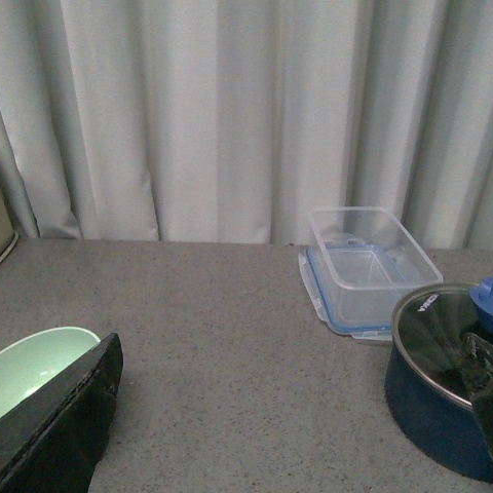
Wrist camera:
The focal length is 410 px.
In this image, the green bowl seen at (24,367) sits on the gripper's left.
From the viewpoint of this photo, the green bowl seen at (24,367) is 405 millimetres away.
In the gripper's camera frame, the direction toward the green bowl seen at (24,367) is down.
